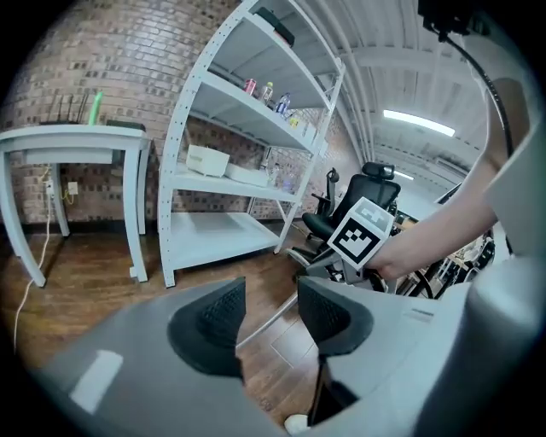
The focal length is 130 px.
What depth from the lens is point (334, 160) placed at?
2726 millimetres

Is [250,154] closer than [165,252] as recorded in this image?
No

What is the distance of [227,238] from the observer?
0.934 meters

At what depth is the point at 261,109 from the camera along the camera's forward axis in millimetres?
513

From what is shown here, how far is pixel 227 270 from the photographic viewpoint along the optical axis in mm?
884

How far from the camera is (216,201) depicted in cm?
124.3

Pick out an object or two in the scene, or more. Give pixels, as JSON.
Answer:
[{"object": "pole", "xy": [266, 323]}]

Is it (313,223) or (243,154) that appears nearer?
(313,223)

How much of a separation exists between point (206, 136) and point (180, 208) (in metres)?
0.669

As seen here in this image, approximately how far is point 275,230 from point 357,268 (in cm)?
168.4

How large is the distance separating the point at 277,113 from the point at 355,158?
4.478 metres

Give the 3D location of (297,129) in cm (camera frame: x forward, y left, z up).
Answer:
(153.5, -33.0, 118.7)

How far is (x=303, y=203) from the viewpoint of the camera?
2560 millimetres

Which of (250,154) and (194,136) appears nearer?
(194,136)

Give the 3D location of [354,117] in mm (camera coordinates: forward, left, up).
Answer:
(2323, -1955, 2389)

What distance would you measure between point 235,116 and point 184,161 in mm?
551

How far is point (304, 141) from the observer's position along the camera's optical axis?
2.689 ft

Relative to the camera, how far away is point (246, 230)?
116.3cm
